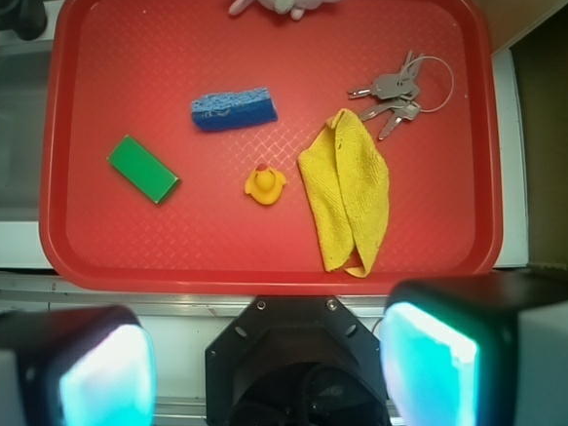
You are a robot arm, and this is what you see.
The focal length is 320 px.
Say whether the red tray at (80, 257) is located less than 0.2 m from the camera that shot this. no
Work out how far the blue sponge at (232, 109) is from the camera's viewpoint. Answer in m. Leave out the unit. 0.268
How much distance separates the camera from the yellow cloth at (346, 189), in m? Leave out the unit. 0.271
